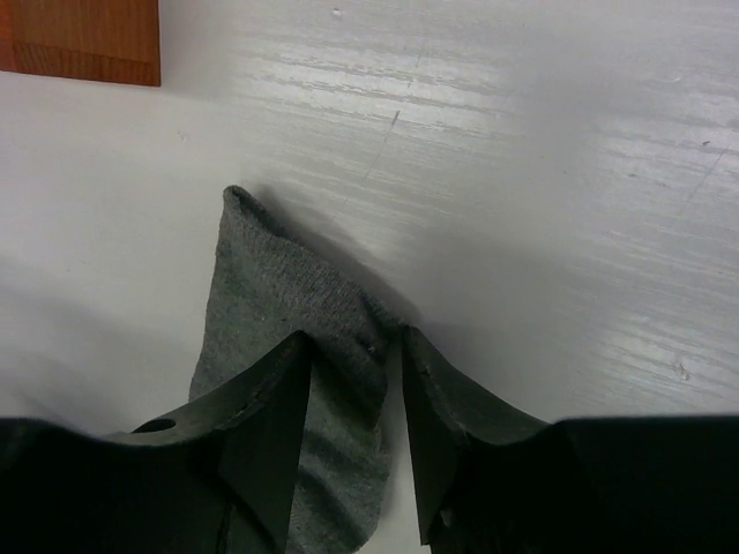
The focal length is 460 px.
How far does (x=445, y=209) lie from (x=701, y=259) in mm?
67

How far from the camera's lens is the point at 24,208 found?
202 mm

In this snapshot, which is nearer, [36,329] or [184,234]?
[184,234]

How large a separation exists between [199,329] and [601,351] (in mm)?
148

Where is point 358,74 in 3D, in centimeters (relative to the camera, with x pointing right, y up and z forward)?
(-0.4, 5.9, 13.0)

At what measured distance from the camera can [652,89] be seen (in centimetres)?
10.6

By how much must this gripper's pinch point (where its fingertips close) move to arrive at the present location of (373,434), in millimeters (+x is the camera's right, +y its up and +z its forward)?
(6, -33, 5)

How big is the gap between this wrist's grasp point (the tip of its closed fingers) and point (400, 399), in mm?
27

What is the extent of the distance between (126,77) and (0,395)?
0.225 meters

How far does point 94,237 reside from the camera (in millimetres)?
192

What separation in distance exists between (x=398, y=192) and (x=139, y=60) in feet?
0.294

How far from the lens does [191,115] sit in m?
0.156

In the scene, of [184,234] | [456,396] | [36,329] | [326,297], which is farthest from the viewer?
[36,329]

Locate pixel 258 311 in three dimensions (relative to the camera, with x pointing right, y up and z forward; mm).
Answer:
(-38, -10, 154)

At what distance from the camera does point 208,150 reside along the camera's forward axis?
15.8 cm

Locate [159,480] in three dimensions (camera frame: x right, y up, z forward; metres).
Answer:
(-0.023, -0.022, 0.049)

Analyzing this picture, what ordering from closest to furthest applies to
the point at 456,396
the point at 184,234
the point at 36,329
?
the point at 456,396, the point at 184,234, the point at 36,329

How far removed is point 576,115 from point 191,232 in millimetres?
135

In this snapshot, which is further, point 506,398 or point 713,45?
point 506,398

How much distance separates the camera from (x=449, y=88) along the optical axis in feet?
0.403

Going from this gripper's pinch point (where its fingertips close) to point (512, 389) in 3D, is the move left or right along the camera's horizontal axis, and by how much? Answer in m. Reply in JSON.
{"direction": "right", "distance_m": 0.050}

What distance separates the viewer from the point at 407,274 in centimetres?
14.5

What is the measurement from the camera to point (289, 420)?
0.110 m

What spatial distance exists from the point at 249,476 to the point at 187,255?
0.120 m

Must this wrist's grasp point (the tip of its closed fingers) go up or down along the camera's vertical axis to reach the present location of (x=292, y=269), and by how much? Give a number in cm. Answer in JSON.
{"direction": "up", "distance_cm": 2.3}

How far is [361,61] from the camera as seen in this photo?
0.423 ft

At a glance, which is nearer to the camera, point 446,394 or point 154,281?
point 446,394
